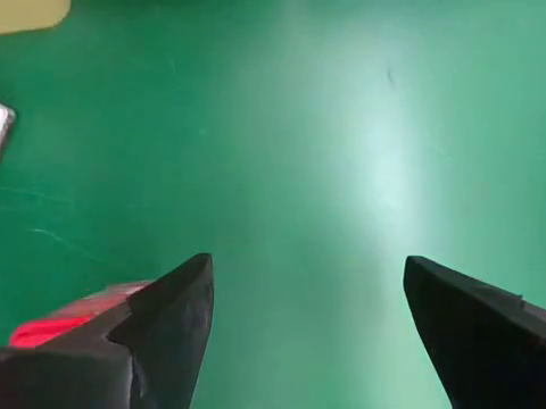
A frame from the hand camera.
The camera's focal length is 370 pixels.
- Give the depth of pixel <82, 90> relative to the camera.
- 24.9 cm or so.
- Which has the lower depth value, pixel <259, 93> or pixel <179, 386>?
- That's pixel <179, 386>.
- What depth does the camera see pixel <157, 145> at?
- I'd estimate 24.6 cm.
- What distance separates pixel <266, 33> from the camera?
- It's about 24.0 cm away.
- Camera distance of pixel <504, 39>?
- Pixel <504, 39> sits about 23.0 cm away.
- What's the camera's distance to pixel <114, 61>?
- It's roughly 24.7 cm from the lens.
